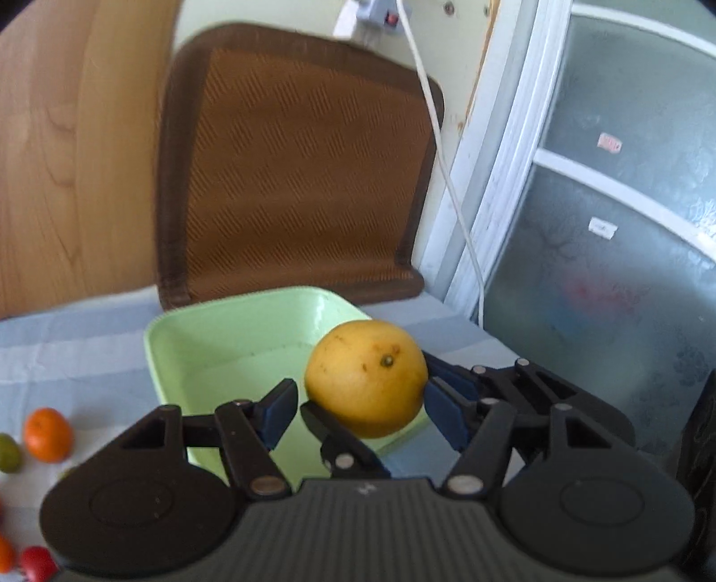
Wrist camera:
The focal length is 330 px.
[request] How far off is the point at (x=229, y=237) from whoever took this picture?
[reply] 13.7 in
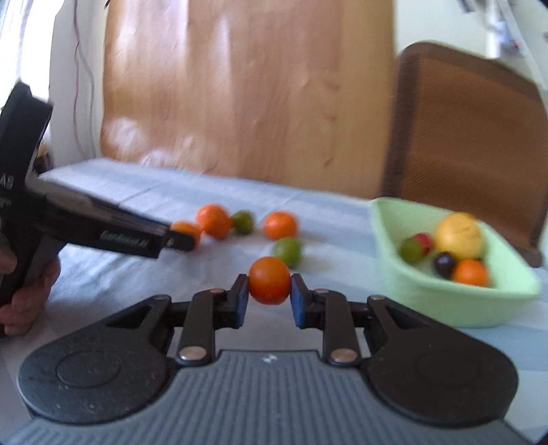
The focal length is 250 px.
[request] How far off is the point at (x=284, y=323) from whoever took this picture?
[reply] 6.9 in
